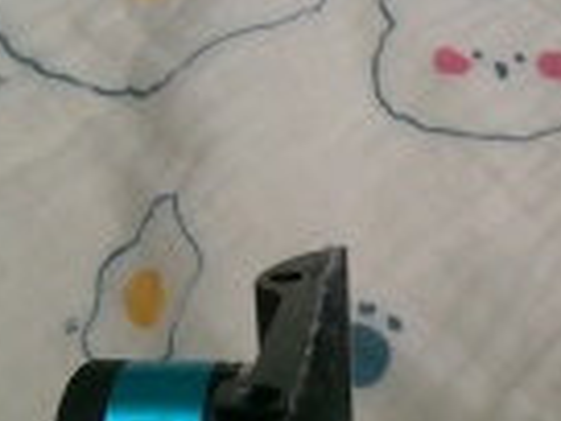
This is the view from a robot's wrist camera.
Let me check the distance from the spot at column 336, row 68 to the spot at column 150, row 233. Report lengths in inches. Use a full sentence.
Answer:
distance from the spot at column 336, row 68 to the spot at column 150, row 233 is roughly 2.1 inches
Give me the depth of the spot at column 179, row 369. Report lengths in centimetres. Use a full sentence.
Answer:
Along the camera's viewing axis, the spot at column 179, row 369 is 8.3 centimetres out.
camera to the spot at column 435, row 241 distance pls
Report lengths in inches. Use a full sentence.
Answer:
From the viewpoint of this photo, the spot at column 435, row 241 is 6.4 inches away.
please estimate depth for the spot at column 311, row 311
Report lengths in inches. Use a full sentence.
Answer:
From the viewpoint of this photo, the spot at column 311, row 311 is 3.5 inches away.
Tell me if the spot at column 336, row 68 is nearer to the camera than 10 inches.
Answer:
yes
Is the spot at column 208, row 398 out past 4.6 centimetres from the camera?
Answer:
yes
